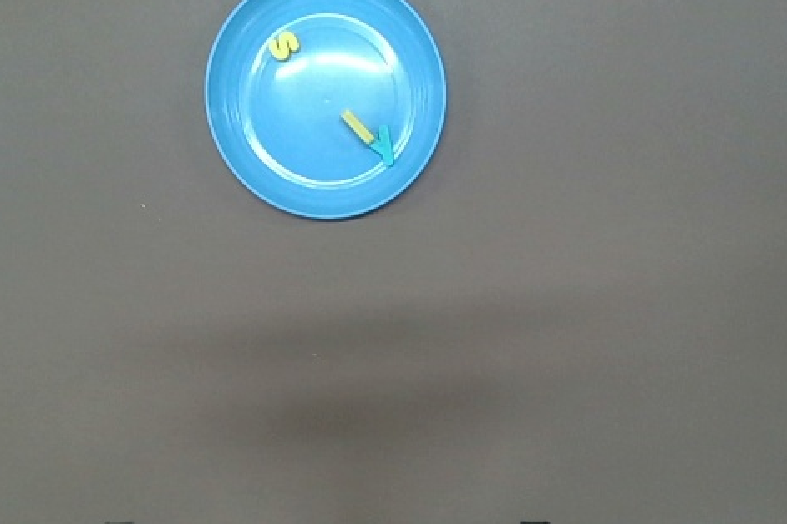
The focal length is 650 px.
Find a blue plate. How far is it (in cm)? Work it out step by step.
Position in the image: (323, 44)
Edges: (206, 94), (445, 94)
Size in the image = 445 - 206 = 239 px
True size ~ 19.7 cm
Depth = focal length * true size / size in the image = 650 * 19.7 / 239 = 53.6 cm
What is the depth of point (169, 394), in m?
0.613
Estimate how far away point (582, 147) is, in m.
0.564
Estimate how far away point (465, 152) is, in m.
0.564
